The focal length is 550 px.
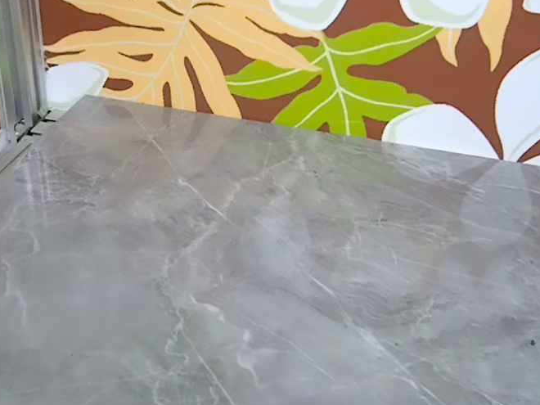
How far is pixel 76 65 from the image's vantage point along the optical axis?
1.763ft

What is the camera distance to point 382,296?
0.35 m

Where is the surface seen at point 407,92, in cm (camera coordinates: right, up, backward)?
(12.1, 9.4, -51.2)

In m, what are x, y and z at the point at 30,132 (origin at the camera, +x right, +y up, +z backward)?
(-0.235, 0.064, -0.518)

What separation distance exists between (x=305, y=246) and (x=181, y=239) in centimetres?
8.6

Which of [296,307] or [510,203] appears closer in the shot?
[296,307]

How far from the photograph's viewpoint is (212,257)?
0.36 m

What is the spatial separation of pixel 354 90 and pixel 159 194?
0.21 m

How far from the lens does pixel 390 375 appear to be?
303mm

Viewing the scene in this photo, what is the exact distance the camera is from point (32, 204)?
0.39 metres

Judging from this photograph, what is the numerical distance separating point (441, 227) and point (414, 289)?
7.6 cm

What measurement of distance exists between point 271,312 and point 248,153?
0.610ft

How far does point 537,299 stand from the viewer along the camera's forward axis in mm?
368

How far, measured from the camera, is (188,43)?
0.51 meters

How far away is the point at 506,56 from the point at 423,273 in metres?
0.22

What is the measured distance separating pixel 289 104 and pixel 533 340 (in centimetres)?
28.6

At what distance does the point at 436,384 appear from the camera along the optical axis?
0.988 feet

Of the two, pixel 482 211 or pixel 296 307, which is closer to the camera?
pixel 296 307

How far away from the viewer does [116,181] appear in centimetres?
42.6

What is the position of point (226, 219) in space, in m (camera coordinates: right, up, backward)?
(-0.034, -0.011, -0.401)
